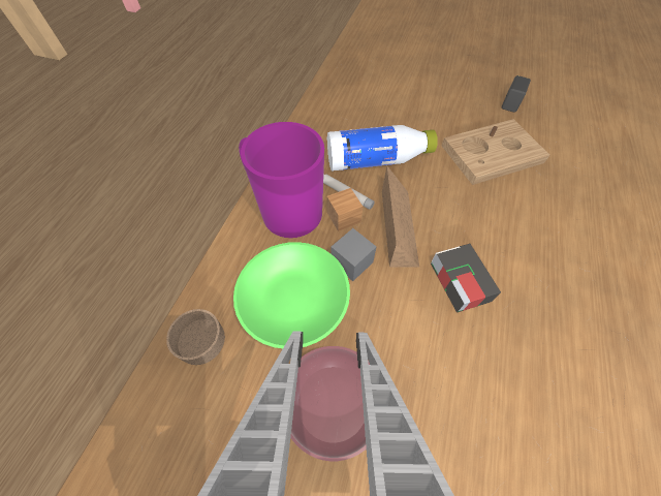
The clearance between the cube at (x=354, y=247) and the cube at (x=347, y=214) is 1.0 inches.
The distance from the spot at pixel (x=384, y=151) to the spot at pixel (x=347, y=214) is 4.2 inches.
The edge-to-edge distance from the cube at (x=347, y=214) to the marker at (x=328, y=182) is 0.2 inches.
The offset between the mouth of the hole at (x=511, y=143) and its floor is 0.4 inches.
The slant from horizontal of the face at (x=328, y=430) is 0°.
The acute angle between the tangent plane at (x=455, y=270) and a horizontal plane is 0°.
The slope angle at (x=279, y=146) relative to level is 88°.
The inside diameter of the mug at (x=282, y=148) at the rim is 3.0 inches.
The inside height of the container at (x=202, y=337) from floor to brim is 0.8 inches.
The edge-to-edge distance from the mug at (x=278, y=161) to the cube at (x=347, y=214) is 0.2 inches.
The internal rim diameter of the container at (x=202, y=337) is 1.8 inches.
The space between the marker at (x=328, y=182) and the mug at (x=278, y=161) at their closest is 0.9 inches.
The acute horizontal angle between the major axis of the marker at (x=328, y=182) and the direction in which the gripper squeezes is 37°.
